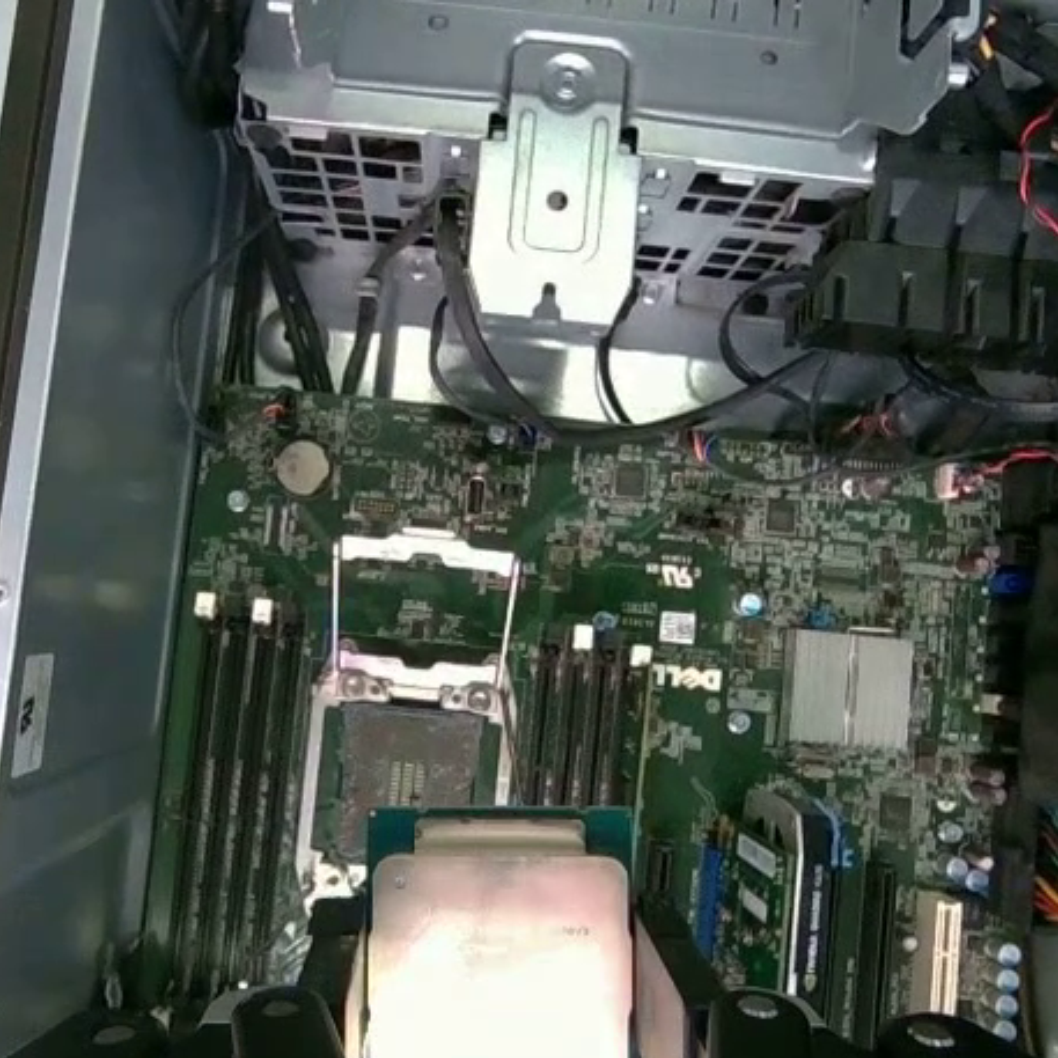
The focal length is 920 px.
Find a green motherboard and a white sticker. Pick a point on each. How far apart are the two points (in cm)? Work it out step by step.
Green motherboard: pixel (732, 654), depth ≈ 34.3 cm
White sticker: pixel (31, 723), depth ≈ 22.9 cm
Offset in the image plane ≈ 21.1 cm
Depth offset = 34.3 - 22.9 = 11.4 cm
Straight-line distance = √(offset in the image plane² + depth offset²) = √(21.1² + 11.4²) = 24.0 cm
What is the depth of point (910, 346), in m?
0.290
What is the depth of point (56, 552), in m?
0.232
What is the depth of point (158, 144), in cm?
27.2
